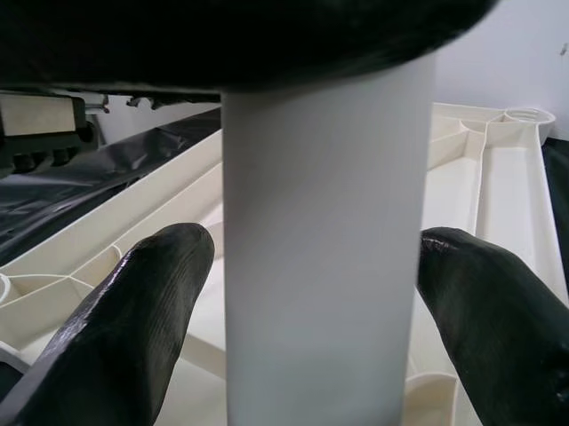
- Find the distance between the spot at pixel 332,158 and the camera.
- Approximately 60 millimetres.
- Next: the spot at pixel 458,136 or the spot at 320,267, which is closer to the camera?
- The spot at 320,267.
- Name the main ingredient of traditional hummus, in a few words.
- Chickpeas
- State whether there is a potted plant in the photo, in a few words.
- No, there isn't one
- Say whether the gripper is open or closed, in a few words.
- Partly open, around an object
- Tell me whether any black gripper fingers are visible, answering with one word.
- Yes
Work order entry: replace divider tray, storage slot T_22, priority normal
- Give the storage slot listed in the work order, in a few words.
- T_22
